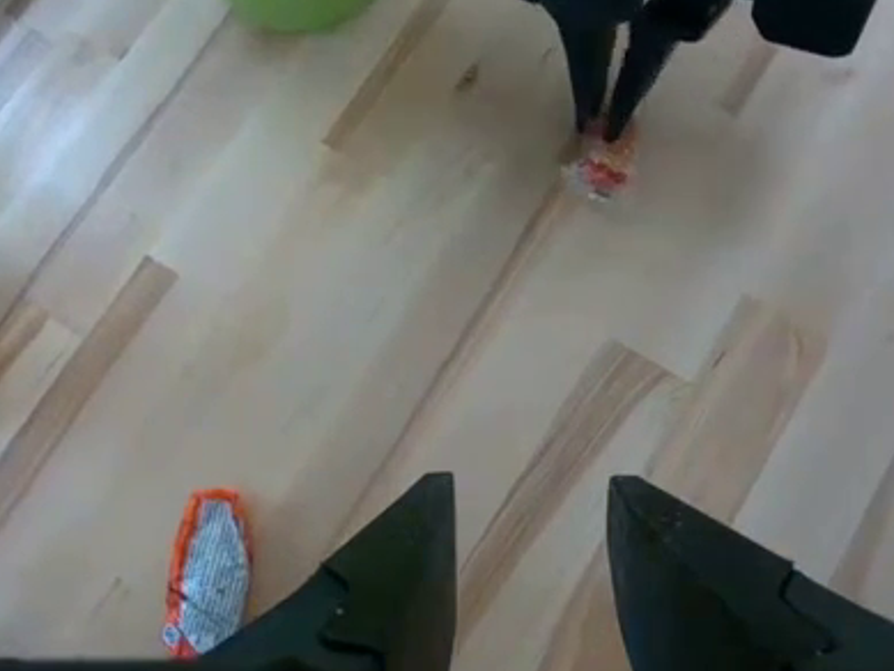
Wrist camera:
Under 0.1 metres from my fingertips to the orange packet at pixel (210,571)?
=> No
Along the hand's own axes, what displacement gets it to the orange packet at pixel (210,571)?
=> 0.118 metres to the left, 0.128 metres down and 0.169 metres forward
